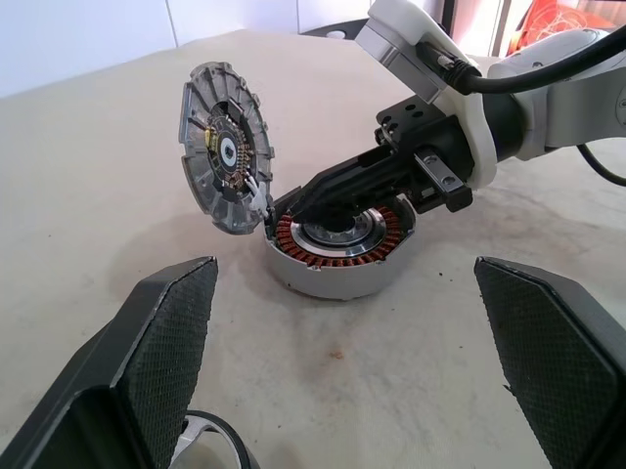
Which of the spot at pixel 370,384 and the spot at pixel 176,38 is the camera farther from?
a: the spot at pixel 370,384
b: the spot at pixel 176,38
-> b: the spot at pixel 176,38
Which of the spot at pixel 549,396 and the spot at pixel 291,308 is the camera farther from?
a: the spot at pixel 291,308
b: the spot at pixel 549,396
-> a: the spot at pixel 291,308
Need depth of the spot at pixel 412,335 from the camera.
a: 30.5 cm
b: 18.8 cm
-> b: 18.8 cm
